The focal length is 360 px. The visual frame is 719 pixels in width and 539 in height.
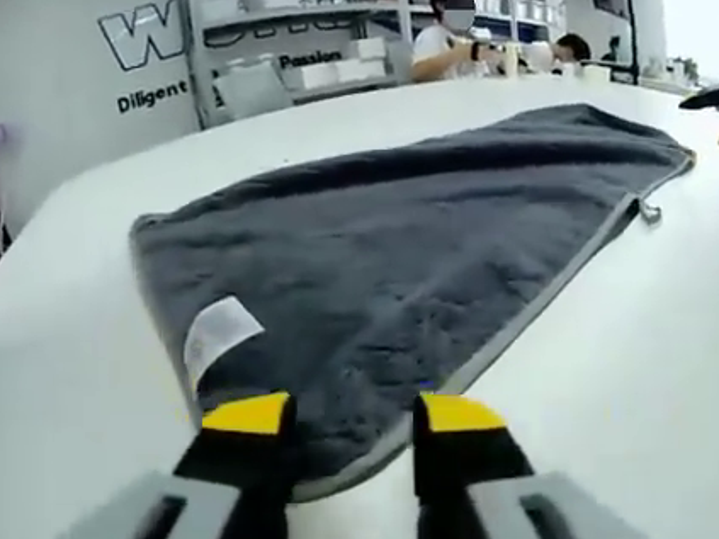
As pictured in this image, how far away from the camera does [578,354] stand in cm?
14.8

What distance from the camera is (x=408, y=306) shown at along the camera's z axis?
18.6cm

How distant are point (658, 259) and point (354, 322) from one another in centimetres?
21.7

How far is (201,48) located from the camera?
1.681 m

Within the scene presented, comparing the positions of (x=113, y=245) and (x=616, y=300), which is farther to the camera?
(x=113, y=245)

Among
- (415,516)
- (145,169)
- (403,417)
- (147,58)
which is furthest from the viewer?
(147,58)

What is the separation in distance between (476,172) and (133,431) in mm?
350

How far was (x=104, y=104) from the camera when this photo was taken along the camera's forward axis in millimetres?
1745

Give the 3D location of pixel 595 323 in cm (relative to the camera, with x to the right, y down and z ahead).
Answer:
(12.6, 3.2, 16.1)

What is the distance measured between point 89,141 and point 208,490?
2.621 m

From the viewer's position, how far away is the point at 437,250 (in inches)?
8.92

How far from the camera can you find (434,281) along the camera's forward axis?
20.1 cm

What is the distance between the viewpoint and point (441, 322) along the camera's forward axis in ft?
0.573

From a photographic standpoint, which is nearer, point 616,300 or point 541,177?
point 616,300

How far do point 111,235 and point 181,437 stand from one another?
0.349 meters

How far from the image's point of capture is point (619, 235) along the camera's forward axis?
22.3 centimetres

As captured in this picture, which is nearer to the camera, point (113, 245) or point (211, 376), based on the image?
point (211, 376)

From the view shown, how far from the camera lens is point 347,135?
600 millimetres

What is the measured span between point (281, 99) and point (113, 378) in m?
1.649

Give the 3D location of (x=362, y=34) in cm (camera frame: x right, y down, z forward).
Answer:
(1.1, -187.6, 243.8)

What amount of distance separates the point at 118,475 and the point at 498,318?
0.671 feet

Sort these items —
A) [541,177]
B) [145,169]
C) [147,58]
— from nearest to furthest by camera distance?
[541,177], [145,169], [147,58]

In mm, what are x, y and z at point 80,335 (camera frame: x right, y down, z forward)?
(-211, 56, 208)
